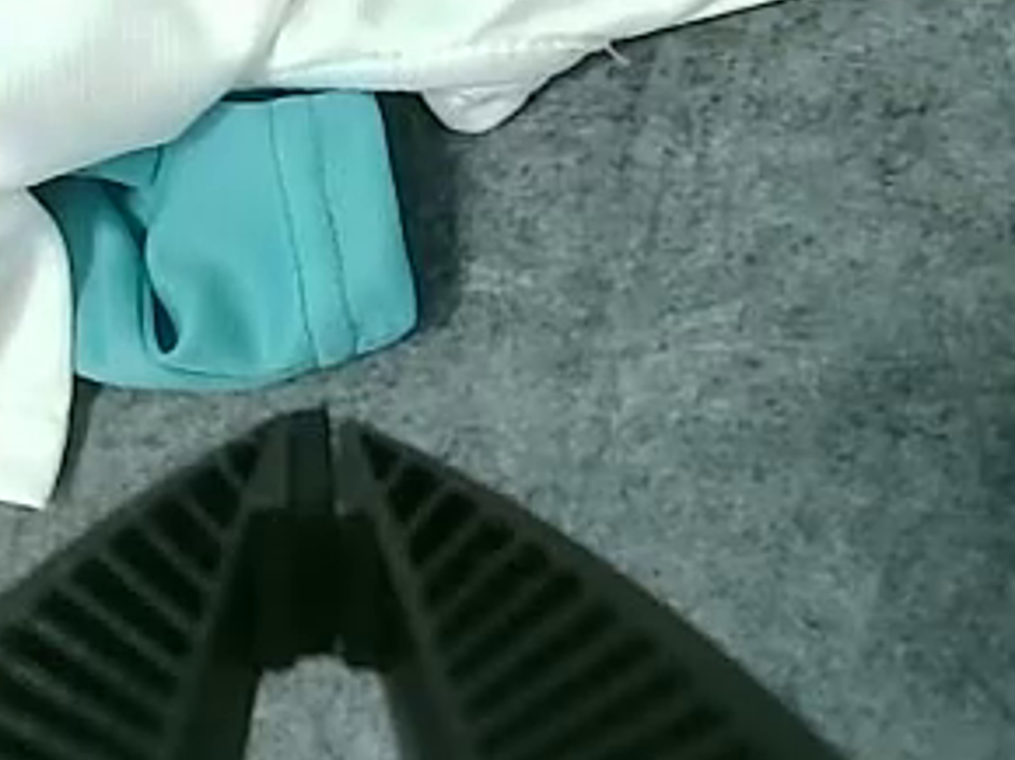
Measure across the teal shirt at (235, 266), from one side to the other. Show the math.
Real size: about 4.4 cm
Edge pixels: (203, 118), (261, 385)
Size in pixels = sqrt((261 - 203)^2 + (385 - 118)^2) = 273 px
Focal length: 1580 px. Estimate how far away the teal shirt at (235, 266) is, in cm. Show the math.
Depth = focal length * real size / size in pixels = 1580 * 4.4 / 273 = 25.5 cm
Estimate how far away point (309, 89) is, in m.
0.259
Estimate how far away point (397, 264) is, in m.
0.246
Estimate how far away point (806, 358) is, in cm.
24.1
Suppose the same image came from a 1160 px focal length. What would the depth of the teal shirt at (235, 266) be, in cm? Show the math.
Depth = focal length * real size / size in pixels = 1160 * 4.4 / 273 = 18.7 cm
